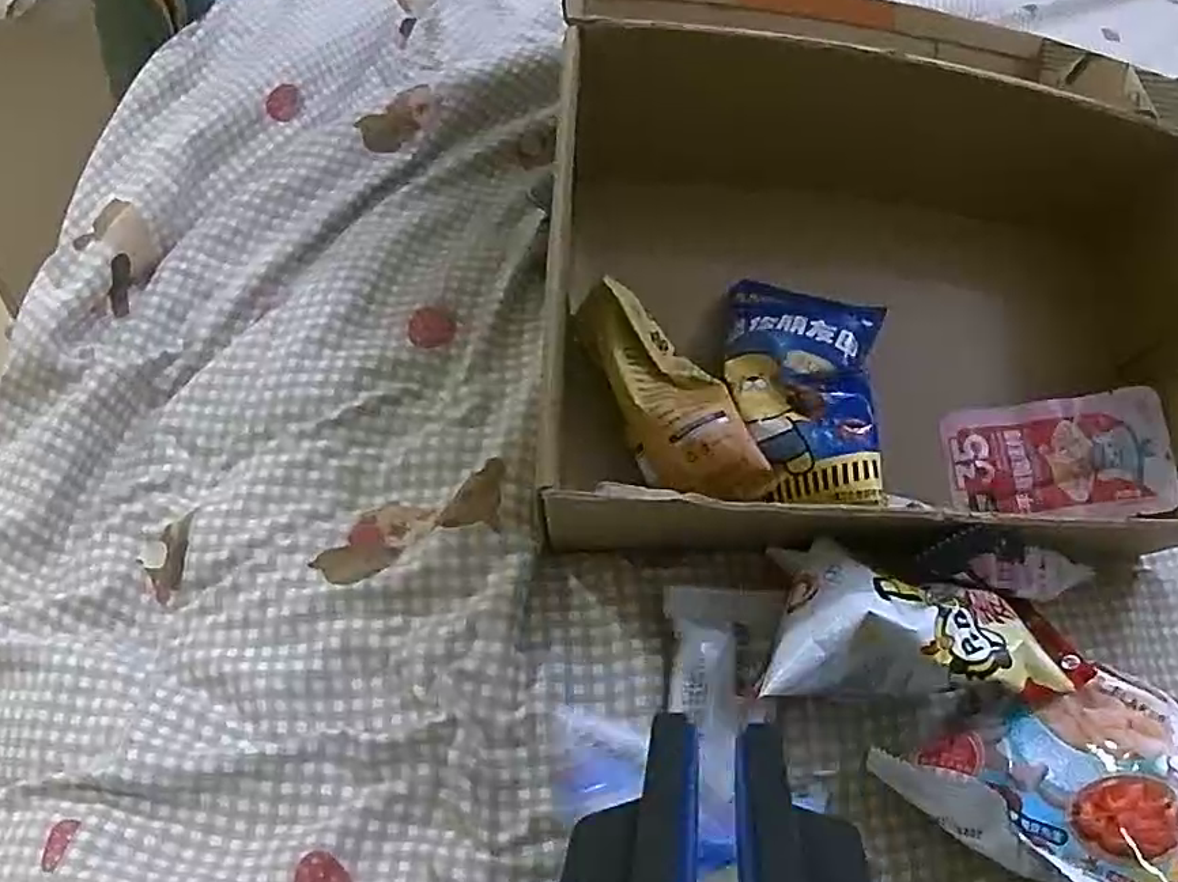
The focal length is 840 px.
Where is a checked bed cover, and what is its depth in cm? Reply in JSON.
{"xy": [230, 479], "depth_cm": 30.7}
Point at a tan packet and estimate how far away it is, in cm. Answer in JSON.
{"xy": [659, 404], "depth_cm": 31.1}
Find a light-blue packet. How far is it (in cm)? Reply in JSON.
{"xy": [1080, 791], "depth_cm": 22.5}
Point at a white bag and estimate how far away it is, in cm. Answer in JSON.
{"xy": [883, 635], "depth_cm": 24.6}
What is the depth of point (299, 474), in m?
0.311
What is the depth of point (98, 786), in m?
0.218
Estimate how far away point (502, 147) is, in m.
0.422
